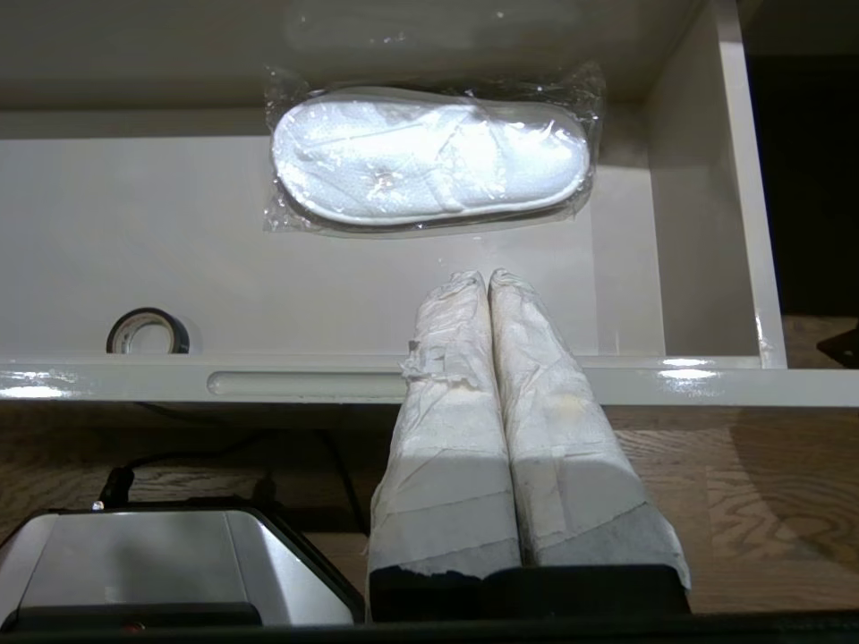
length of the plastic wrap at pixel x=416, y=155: 11.2 inches
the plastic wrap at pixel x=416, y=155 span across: 5.3 inches
